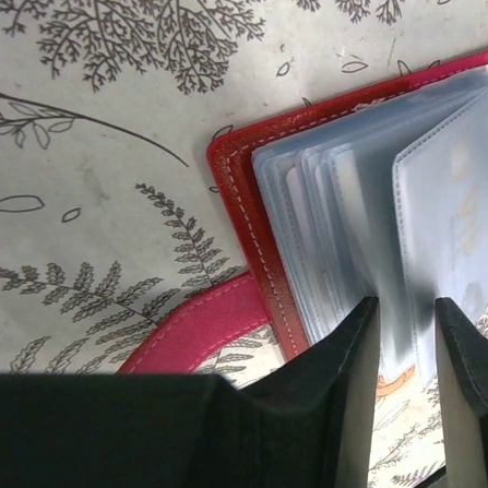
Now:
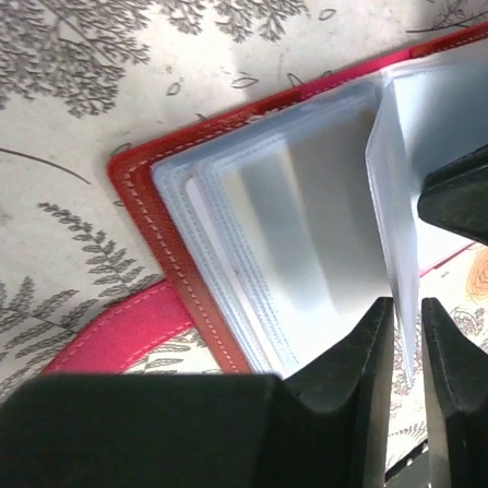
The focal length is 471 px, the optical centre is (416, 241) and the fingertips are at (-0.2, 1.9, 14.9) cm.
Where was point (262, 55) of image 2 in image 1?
[376, 38]
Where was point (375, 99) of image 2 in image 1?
[483, 94]
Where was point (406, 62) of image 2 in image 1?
out of view
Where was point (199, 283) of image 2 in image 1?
[282, 279]
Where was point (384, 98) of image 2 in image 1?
out of view
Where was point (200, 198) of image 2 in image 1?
[299, 189]
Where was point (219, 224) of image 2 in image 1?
[313, 218]
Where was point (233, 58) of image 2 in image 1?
[346, 39]
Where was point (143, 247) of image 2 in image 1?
[232, 237]
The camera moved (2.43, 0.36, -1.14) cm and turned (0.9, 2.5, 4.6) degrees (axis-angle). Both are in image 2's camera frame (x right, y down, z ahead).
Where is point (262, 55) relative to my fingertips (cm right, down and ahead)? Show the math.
In image 1: (376, 38)
Lens distortion: small
Corrected for the turn = (376, 38) rotated by (-0.9, -2.5, -4.6) degrees = (340, 50)
Parallax in x = 340 - 262 = 78 px
Pixels from centre = 340 - 416 = -76 px
Depth = (focal length * move right - pixels from centre * move ahead) / parallax = (471 * 2.43 - (-76) * (-1.14)) / 78 = (1144.53 - 86.64) / 78 = 1057.89 / 78 = 13.6 cm
Right of the camera = (x - centre x) * depth / focal length = (262 - 416) * 13.6 / 471 = -4.4 cm
Down from the camera = (y - centre y) * depth / focal length = (55 - 241) * 13.6 / 471 = -5.4 cm
Offset = (right, down, depth) - fingertips = (-4.4, -5.4, 13.6) - (-0.2, 1.9, 14.9) = (-4.2, -7.3, -1.3) cm
Between the fingers? no
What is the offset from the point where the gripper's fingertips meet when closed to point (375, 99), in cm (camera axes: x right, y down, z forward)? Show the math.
In image 1: (483, 94)
Lens distortion: small
Corrected for the turn = (483, 94) rotated by (-0.9, -2.5, -4.6) degrees = (450, 99)
Parallax in x = 450 - 375 = 75 px
Pixels from centre = 450 - 416 = 34 px
Depth = (focal length * move right - pixels from centre * move ahead) / parallax = (471 * 2.43 - 34 * (-1.14)) / 75 = (1144.53 - (-38.76)) / 75 = 1183.29 / 75 = 15.8 cm
Right of the camera = (x - centre x) * depth / focal length = (375 - 416) * 15.8 / 471 = -1.4 cm
Down from the camera = (y - centre y) * depth / focal length = (99 - 241) * 15.8 / 471 = -4.8 cm
Offset = (right, down, depth) - fingertips = (-1.4, -4.8, 15.8) - (-0.2, 1.9, 14.9) = (-1.2, -6.7, 0.9) cm
Between the fingers? no
